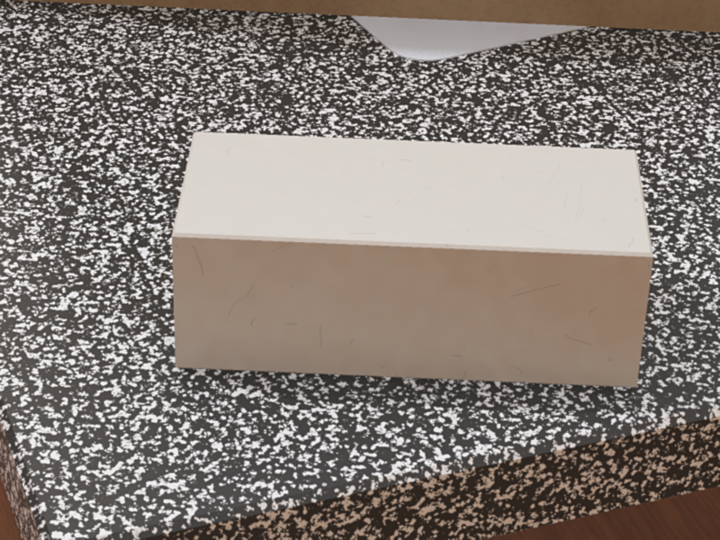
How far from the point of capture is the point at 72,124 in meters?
0.666

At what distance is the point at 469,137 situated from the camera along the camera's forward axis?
666 mm

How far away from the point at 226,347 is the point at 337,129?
0.141 meters

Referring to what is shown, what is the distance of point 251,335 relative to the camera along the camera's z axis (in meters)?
0.546

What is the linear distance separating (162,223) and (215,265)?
0.283 ft

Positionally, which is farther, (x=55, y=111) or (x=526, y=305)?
(x=55, y=111)

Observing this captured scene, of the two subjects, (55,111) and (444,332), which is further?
(55,111)

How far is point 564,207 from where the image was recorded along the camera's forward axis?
54.5cm

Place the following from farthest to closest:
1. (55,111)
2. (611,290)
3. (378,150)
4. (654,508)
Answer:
(654,508) > (55,111) > (378,150) > (611,290)

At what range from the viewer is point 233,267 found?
53.4cm

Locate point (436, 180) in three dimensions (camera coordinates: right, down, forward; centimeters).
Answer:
(2.1, -2.5, 55.6)

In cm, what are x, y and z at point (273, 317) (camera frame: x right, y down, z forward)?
(-2.3, 1.3, 54.2)

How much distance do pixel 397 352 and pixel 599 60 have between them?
0.208 meters

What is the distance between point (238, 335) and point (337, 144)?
0.213 ft

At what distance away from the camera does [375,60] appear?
0.710m

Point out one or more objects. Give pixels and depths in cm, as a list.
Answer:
- box (411, 259): 53.0 cm

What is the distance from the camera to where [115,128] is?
2.181 feet

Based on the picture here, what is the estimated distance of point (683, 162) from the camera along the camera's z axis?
656mm
